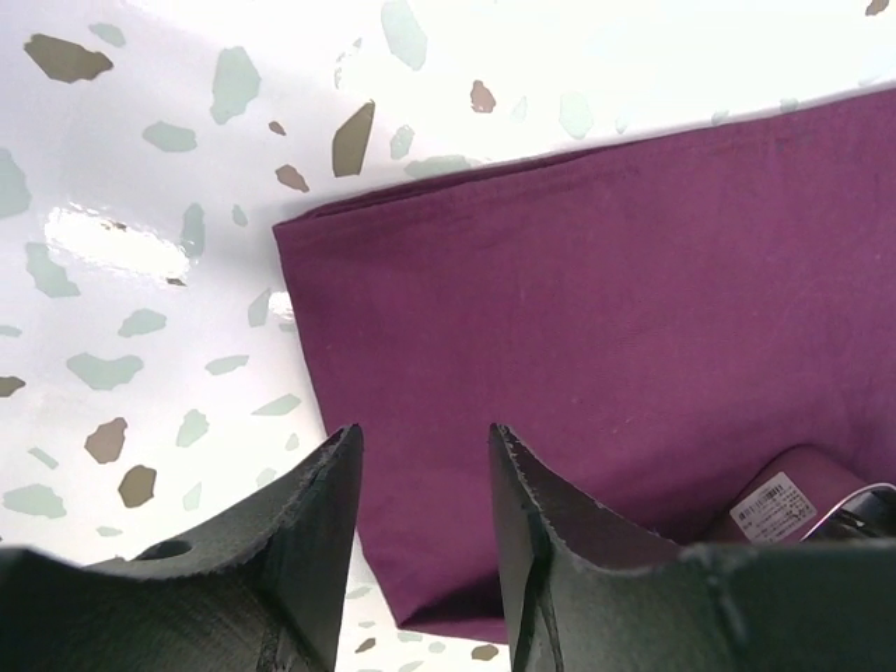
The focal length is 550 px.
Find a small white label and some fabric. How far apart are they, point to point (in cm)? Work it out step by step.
Small white label: pixel (776, 510), depth ≈ 30.1 cm
Fabric: pixel (667, 307), depth ≈ 23.8 cm
Gap across the image ≈ 13.9 cm
Depth gap = 30.1 - 23.8 = 6.3 cm
Total distance = √(gap across the image² + depth gap²) = √(13.9² + 6.3²) = 15.3 cm
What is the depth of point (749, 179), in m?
0.222
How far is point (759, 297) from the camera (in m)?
0.251
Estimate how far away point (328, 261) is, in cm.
18.1
